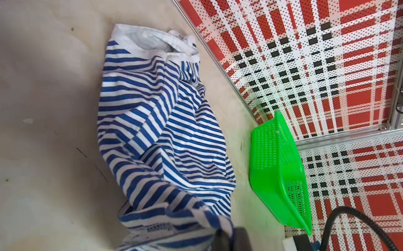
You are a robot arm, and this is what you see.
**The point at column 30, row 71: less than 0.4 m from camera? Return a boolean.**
True

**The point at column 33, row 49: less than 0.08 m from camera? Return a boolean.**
False

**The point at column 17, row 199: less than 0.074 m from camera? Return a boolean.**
False

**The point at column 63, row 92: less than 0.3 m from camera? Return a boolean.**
True

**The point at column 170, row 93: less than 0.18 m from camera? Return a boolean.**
False

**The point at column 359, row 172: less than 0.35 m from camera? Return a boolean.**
False

